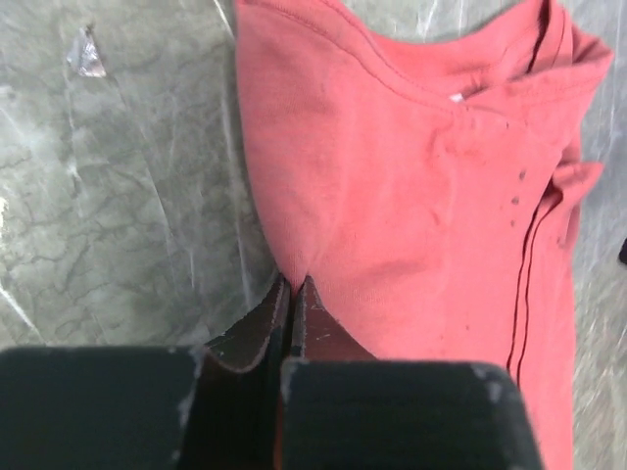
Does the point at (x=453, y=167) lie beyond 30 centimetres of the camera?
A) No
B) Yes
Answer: A
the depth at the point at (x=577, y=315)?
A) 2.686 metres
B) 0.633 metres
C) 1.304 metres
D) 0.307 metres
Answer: D
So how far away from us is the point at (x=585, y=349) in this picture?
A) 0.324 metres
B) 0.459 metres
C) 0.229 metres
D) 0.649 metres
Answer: A
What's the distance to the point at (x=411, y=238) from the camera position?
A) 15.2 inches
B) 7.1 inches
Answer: B
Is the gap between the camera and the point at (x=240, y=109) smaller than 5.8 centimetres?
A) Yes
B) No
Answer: B
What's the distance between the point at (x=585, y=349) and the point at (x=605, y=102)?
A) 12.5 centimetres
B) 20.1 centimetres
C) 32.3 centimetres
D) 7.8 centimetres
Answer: B
